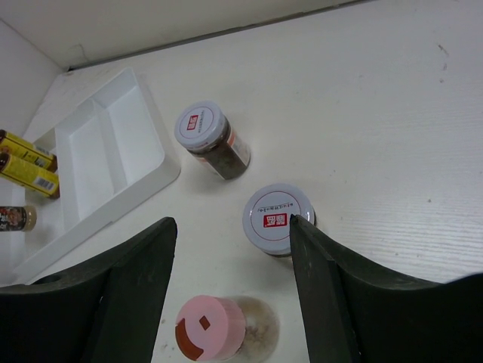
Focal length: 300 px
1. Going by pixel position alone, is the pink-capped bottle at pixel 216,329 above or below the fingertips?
below
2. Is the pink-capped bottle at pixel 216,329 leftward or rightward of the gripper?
left
